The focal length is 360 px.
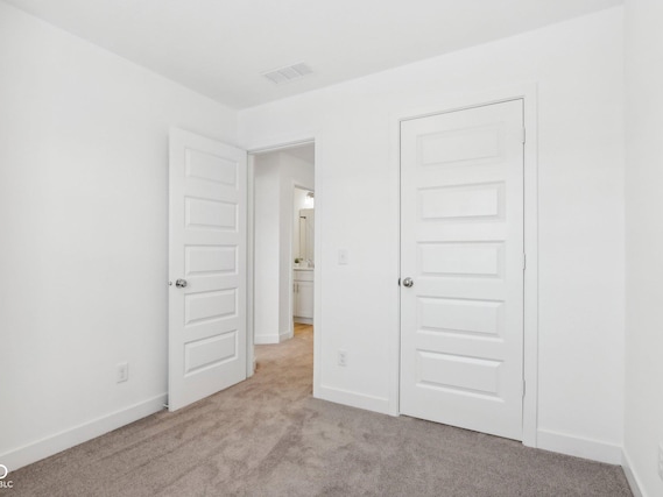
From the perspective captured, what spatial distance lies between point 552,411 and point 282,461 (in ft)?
5.23

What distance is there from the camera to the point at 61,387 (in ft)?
7.05

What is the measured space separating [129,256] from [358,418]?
1.98m

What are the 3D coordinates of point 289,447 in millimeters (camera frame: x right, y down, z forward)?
(-251, 1190, 2141)

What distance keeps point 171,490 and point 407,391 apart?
5.10 feet

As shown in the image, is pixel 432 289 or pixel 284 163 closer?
pixel 432 289

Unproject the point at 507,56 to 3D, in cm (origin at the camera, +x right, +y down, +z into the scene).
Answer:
(111, -121, 226)

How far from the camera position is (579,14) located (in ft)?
6.65

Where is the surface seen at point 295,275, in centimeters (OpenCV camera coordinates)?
(-61, 45, 599)

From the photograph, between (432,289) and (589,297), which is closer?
(589,297)

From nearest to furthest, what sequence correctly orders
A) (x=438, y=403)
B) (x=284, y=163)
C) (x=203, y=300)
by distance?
(x=438, y=403) < (x=203, y=300) < (x=284, y=163)

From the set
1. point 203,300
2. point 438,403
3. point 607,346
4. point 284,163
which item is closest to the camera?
point 607,346

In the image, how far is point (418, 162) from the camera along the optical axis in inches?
99.4

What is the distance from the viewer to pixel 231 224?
3.15m

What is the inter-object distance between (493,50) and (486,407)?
229cm

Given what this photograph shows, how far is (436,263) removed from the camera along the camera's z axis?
2.46 meters

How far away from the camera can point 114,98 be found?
2451 millimetres

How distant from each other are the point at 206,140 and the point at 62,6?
1.15 m

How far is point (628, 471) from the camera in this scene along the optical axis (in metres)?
1.80

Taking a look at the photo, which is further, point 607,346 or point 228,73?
point 228,73

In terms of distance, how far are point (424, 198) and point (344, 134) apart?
84 cm

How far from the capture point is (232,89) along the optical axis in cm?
297

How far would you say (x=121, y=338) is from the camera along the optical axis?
8.13 ft
